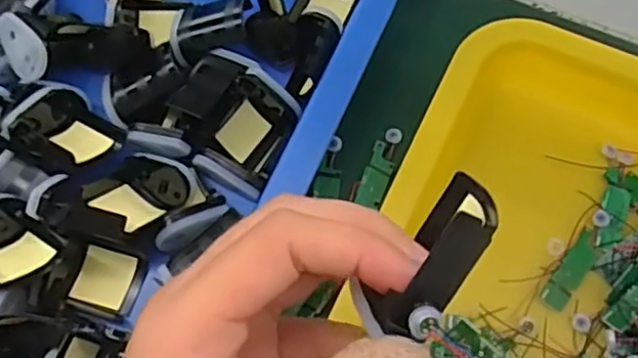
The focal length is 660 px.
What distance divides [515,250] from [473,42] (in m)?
0.104

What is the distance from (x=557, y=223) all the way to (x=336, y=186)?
11.0 cm

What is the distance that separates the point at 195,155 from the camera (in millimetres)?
323

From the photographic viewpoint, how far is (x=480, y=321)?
0.301 metres

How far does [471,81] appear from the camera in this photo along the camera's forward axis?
31.4cm

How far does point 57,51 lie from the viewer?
34.2 cm

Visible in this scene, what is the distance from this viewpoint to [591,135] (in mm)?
325

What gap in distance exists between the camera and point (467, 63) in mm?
317

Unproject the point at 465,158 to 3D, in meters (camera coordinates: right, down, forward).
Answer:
(0.072, -0.010, 0.318)

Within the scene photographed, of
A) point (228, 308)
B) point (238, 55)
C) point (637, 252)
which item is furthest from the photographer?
point (238, 55)

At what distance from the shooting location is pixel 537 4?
1.172ft

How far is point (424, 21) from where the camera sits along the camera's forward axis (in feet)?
1.197

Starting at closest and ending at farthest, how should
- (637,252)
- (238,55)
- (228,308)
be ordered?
1. (228,308)
2. (637,252)
3. (238,55)

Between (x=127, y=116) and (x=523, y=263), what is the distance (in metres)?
0.204

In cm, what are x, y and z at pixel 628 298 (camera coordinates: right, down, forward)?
(13.7, 5.3, 28.6)

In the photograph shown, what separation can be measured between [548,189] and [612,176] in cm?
3.3

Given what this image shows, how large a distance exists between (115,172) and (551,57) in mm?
221

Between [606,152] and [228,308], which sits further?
[606,152]

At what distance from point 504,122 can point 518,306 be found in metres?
0.090

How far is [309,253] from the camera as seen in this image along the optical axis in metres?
0.164

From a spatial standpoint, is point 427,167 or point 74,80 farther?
point 74,80

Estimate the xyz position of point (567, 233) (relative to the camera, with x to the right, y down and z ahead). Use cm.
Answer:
(11.9, 2.6, 30.8)
